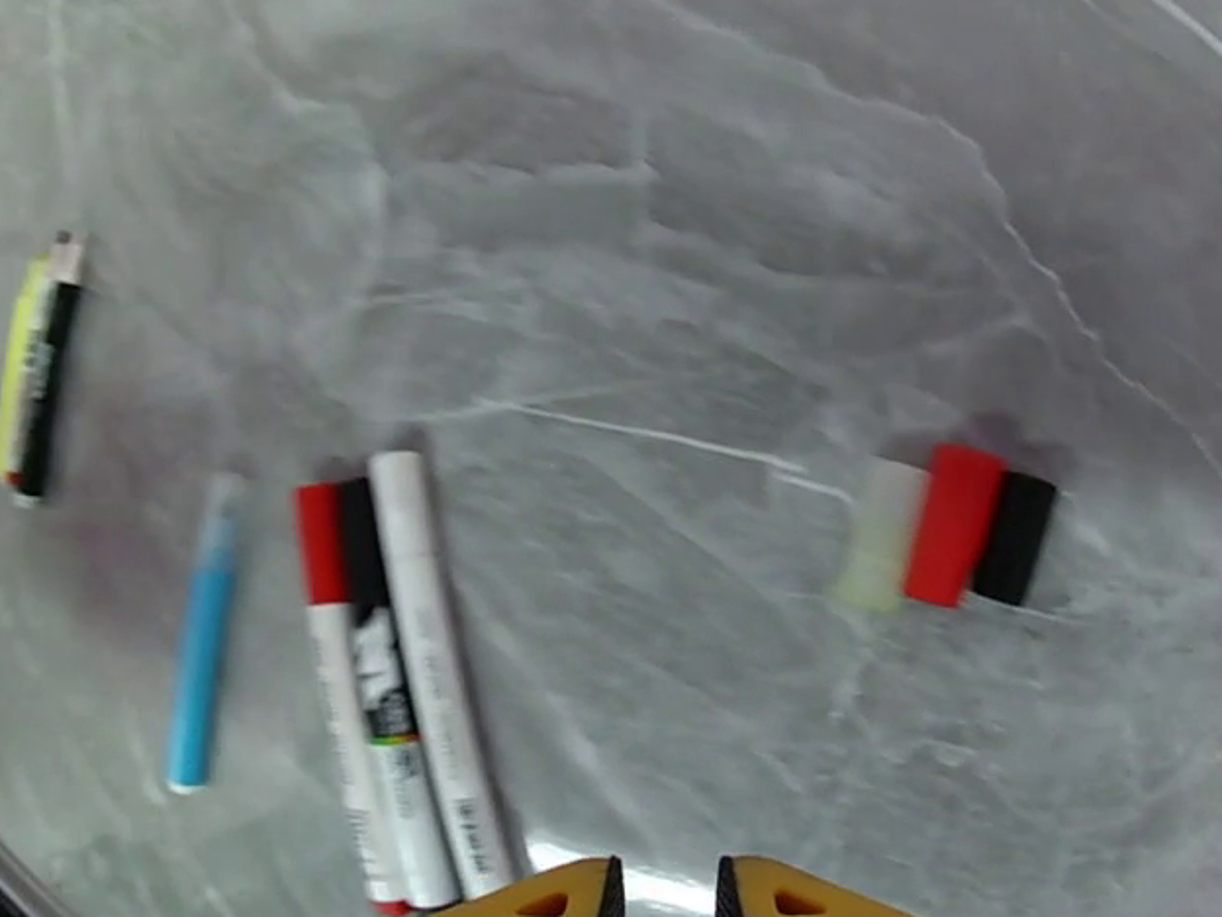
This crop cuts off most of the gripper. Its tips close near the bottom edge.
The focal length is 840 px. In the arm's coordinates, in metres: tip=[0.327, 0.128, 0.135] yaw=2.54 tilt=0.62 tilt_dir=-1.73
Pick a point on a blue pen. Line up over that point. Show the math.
Blue pen: pixel (204, 643)
Going straight down, the gripper lands at: (817, 695)
Error right in the picture ~ -0.218 m
Error up in the picture ~ 0.001 m
Picture right, in the arm's axes = (cos(yaw), sin(yaw)) = (cos(2.54), sin(2.54)) = (-0.824, 0.566)
Picture up, in the arm's axes = (-sin(yaw), cos(yaw)) = (-0.566, -0.824)
Move = error right * picture right + error up * picture up = -0.218 * (-0.824, 0.566) + 0.001 * (-0.566, -0.824) = (0.179, -0.124) m
Goal = tip + move = (0.327, 0.128) + (0.179, -0.124) = (0.506, 0.004) m
Distance to move = sqrt(0.179**2 + (-0.124)**2) = 0.218 m
Lined up to begin with (within 0.02 m)? 0.218 >= 0.02, so no
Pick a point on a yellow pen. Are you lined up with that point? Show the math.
Yellow pen: pixel (16, 355)
Going straight down, the gripper lands at: (817, 695)
Error right in the picture ~ -0.385 m
Error up in the picture ~ 0.130 m
Picture right, in the arm's axes = (cos(yaw), sin(yaw)) = (cos(2.54), sin(2.54)) = (-0.824, 0.566)
Picture up, in the arm's axes = (-sin(yaw), cos(yaw)) = (-0.566, -0.824)
Move = error right * picture right + error up * picture up = -0.385 * (-0.824, 0.566) + 0.130 * (-0.566, -0.824) = (0.244, -0.325) m
Goal = tip + move = (0.327, 0.128) + (0.244, -0.325) = (0.571, -0.197) m
Distance to move = sqrt(0.244**2 + (-0.325)**2) = 0.406 m
Lined up (within 0.02 m)? 0.406 >= 0.02, so no
